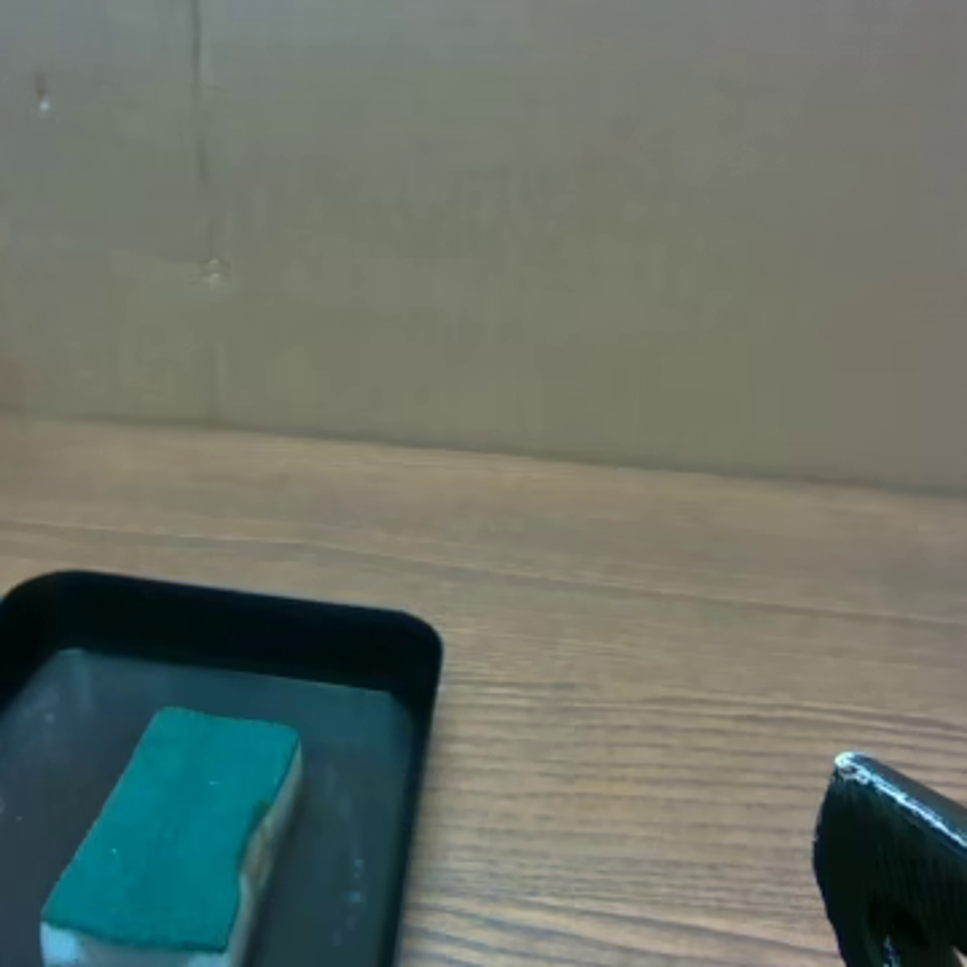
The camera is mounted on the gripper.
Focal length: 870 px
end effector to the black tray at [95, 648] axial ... 25.4 centimeters
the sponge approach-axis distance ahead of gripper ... 11.0 centimeters
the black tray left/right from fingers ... 13.7 centimeters to the left
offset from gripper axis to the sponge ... 6.9 centimeters to the left, then 14.4 centimeters down
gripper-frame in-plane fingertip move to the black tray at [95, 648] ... 13.7 centimeters to the left, then 16.2 centimeters down
